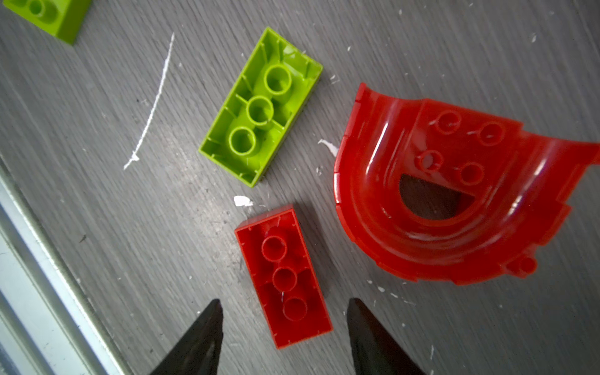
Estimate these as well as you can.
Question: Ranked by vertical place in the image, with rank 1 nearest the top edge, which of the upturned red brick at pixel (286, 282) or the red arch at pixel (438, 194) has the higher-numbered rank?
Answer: the upturned red brick

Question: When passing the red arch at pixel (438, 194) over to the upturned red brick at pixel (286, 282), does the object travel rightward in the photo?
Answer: no

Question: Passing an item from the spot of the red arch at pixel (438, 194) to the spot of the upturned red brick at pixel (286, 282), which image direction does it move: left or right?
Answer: left

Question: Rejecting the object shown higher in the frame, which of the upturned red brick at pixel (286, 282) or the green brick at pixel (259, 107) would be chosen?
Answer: the upturned red brick

